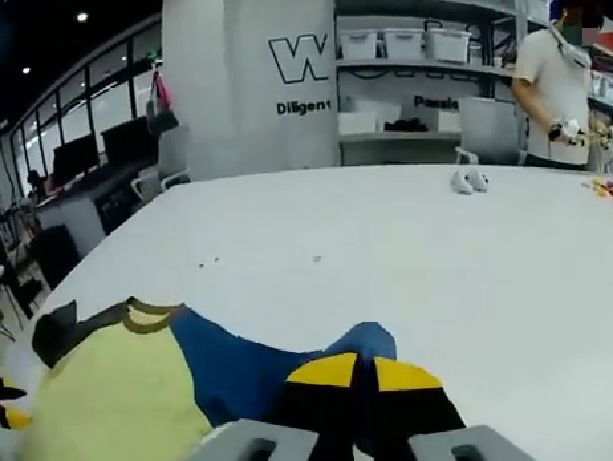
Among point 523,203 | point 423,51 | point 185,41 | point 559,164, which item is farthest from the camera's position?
point 185,41

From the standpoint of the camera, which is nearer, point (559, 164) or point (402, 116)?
point (559, 164)

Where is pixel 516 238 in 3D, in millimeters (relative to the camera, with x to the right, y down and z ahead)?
(414, 17, 444)

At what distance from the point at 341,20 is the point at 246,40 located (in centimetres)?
90.6

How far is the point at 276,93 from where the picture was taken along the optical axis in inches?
94.39

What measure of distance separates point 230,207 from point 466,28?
2737mm

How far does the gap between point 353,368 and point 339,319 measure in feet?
0.90

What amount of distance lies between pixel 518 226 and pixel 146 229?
964mm

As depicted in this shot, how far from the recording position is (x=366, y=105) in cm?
200.4

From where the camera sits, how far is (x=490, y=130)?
158.5 centimetres

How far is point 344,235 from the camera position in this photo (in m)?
0.55

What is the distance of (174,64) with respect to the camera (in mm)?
2093

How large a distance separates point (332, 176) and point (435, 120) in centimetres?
154.0

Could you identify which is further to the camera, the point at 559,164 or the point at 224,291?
the point at 559,164

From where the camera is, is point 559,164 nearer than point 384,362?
No

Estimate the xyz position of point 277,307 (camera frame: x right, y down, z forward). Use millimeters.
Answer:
(-43, 110, 394)

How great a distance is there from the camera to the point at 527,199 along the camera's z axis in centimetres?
59.1

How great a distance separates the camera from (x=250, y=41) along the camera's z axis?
218.8cm

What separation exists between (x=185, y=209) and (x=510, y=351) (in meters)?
0.87

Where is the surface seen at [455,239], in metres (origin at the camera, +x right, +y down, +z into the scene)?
(0.283, 0.019, 0.481)

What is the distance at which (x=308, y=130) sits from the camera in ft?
8.29

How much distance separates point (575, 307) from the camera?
0.844ft

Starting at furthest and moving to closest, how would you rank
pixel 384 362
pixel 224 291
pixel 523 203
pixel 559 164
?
pixel 559 164
pixel 523 203
pixel 224 291
pixel 384 362
